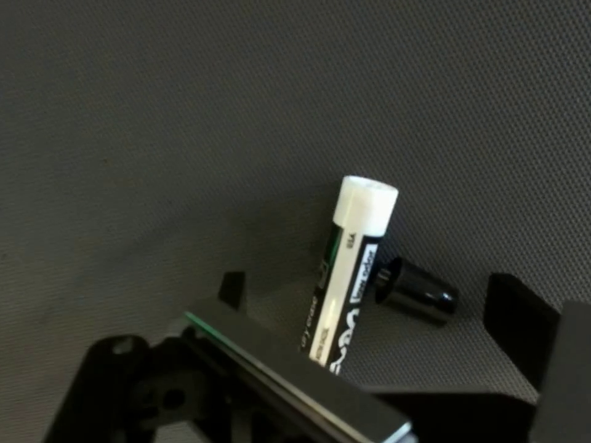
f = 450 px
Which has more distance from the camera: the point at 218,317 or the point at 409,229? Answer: The point at 409,229
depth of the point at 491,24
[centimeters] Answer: Approx. 14.5 centimeters
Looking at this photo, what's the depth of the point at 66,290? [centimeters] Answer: Approx. 17.7 centimeters
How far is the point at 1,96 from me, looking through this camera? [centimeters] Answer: Approx. 16.1 centimeters
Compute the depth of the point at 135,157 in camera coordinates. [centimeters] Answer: Approx. 16.3 centimeters
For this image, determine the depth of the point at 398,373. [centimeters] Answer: Approx. 17.7 centimeters
